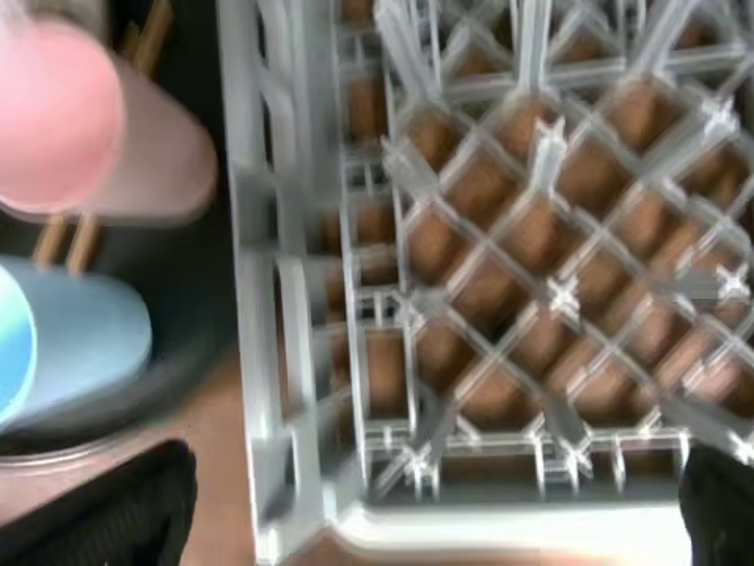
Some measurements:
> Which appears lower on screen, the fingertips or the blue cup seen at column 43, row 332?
the fingertips
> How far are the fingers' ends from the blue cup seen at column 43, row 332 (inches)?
7.8 inches
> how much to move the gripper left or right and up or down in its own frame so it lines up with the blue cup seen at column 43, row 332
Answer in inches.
left by 6.4 inches and down by 1.4 inches
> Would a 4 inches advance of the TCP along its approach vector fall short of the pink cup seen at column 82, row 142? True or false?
true
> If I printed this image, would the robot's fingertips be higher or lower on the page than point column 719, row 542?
higher
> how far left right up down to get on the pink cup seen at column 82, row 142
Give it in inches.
left by 6.5 inches and up by 1.3 inches
